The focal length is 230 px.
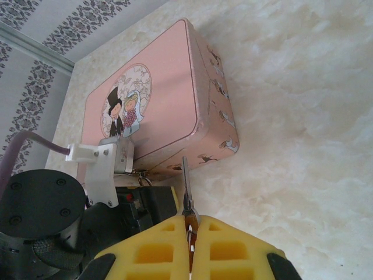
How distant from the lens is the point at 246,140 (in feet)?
0.932

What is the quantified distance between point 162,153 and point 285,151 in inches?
5.33

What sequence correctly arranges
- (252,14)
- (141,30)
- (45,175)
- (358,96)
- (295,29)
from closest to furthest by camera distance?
(45,175) < (358,96) < (295,29) < (252,14) < (141,30)

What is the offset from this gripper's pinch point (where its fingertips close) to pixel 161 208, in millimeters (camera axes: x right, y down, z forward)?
(-30, 41, 171)

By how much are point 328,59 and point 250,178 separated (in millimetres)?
158

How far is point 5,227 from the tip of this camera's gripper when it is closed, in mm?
113

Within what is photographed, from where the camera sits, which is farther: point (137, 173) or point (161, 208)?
point (137, 173)

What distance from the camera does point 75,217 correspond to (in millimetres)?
151

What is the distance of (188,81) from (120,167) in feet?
0.386

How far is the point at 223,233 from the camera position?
75 millimetres

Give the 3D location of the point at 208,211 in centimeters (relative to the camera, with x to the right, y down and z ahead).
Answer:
(2.8, 8.7, 28.8)

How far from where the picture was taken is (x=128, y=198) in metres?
0.243

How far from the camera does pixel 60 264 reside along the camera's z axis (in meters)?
0.161

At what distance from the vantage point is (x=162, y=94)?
277 millimetres

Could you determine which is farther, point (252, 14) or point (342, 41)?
point (252, 14)

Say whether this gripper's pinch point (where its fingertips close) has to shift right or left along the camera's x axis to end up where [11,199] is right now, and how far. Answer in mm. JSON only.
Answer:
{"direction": "left", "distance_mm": 112}

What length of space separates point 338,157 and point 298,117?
58 millimetres

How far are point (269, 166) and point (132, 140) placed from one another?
167mm

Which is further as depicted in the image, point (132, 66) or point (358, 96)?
point (132, 66)

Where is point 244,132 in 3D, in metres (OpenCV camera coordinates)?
(0.072, -0.013, 0.290)

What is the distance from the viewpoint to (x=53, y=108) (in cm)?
79.2

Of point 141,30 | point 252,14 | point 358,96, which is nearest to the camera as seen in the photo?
point 358,96

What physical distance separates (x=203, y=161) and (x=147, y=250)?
225mm

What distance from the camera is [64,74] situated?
2.718 ft

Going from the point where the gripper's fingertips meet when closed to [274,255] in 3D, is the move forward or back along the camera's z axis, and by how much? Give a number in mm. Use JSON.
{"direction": "back", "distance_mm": 31}

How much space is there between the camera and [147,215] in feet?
0.789

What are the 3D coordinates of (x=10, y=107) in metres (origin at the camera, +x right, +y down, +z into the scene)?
(-0.540, -0.107, 0.696)
